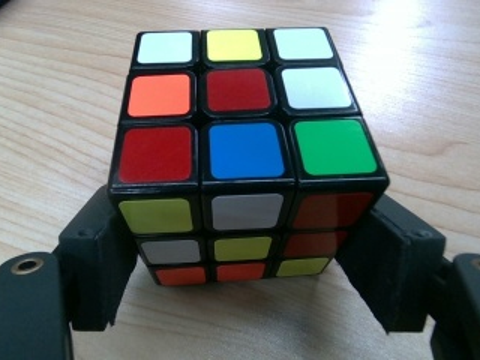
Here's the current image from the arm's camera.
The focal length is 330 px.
Before I go further, how long is the scrambled puzzle cube?
Answer:
7.5 cm
How wide does the hand have to open to take the scrambled puzzle cube?
Answer:
5.2 cm
